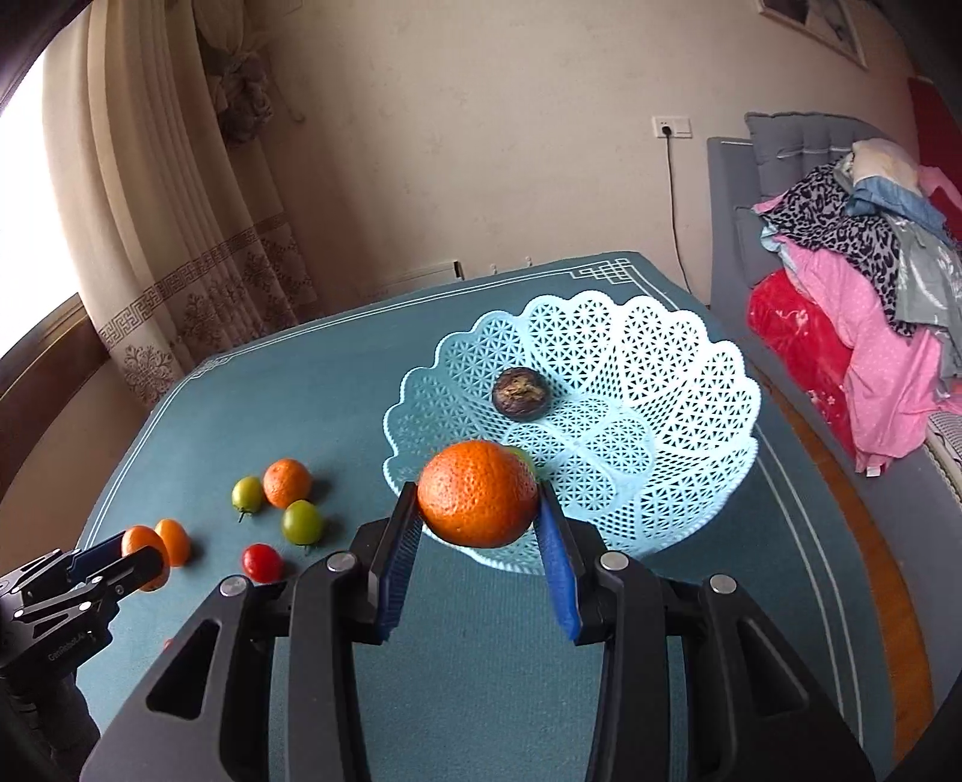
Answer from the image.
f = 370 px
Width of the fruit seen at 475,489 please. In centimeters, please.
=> ~3.6 centimeters
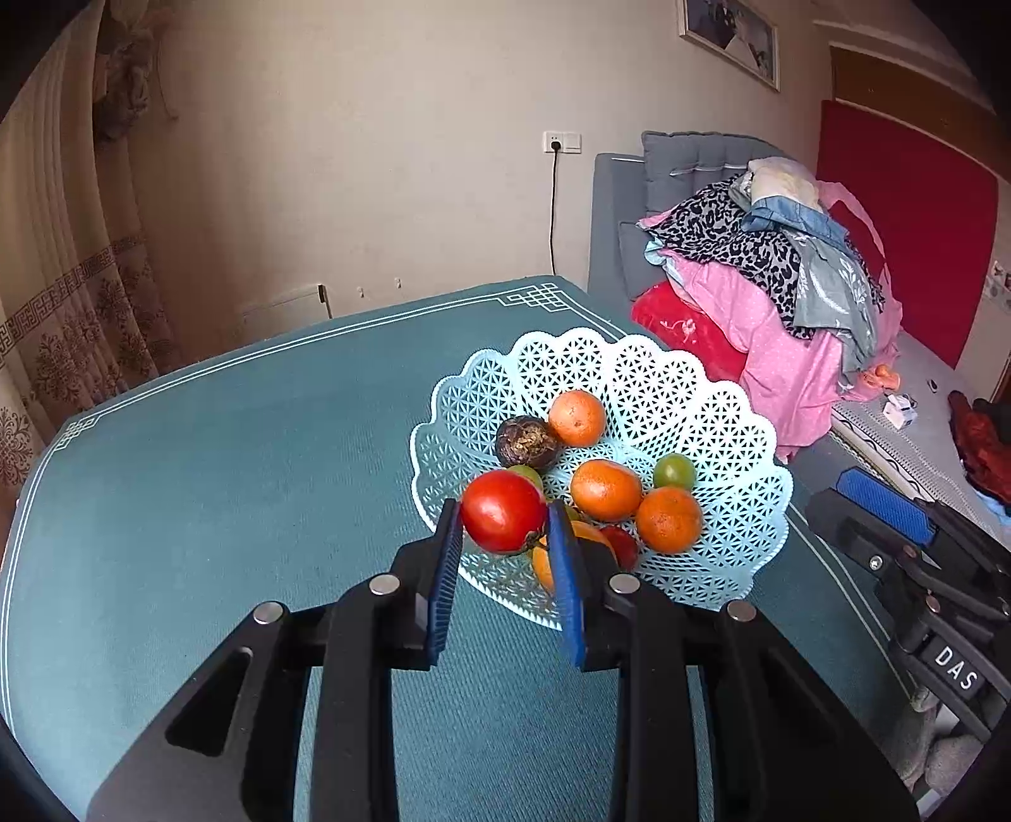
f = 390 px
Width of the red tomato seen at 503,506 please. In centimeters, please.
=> ~2.4 centimeters
